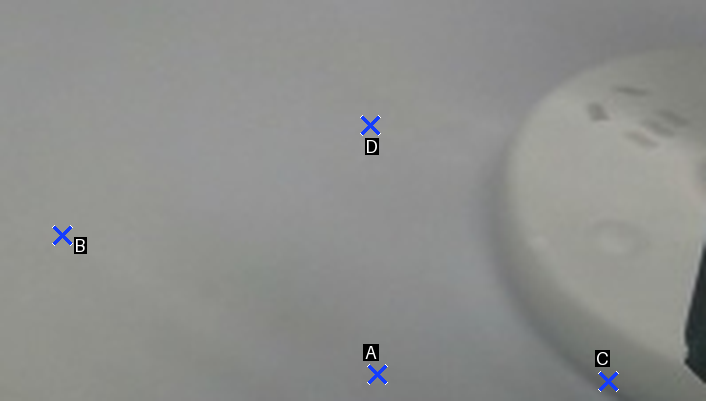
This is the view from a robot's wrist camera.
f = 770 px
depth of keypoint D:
27.3 centimetres.
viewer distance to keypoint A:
21.1 centimetres.
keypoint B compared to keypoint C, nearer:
Keypoint C.
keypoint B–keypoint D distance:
11.2 centimetres.
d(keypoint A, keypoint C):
5.6 centimetres.
